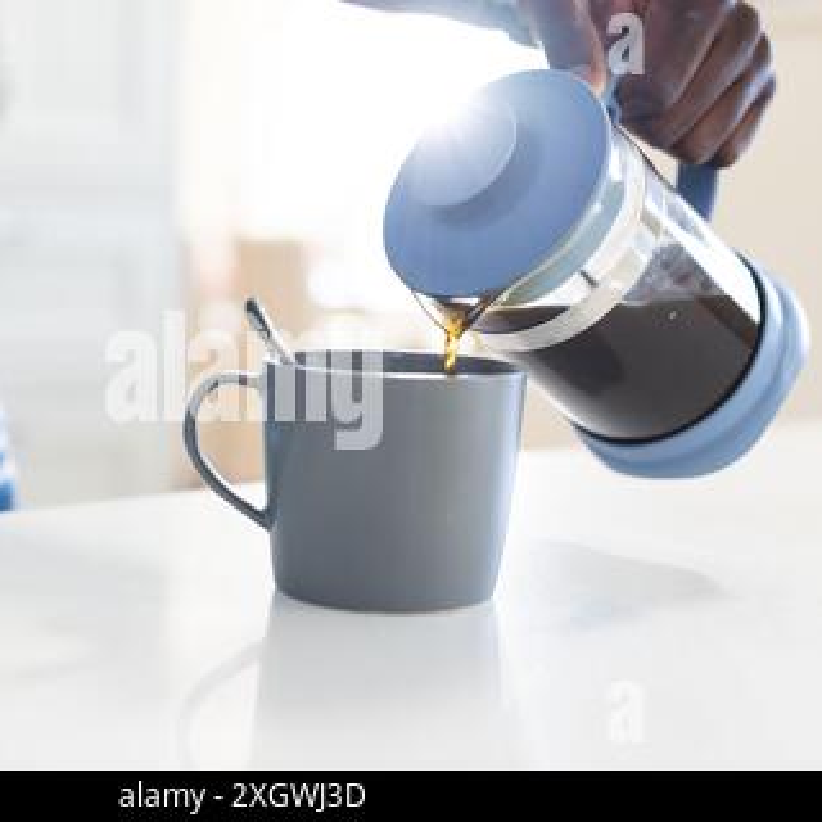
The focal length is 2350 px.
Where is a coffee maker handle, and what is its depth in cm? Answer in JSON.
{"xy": [687, 173], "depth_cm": 96.1}
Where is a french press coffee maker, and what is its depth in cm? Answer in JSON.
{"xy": [597, 278], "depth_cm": 81.8}
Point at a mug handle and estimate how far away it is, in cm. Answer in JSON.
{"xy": [199, 453], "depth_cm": 86.3}
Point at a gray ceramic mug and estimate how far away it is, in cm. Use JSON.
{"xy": [381, 476], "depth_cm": 81.4}
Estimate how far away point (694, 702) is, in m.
0.734
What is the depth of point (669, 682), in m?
0.753
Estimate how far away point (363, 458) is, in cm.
81.4
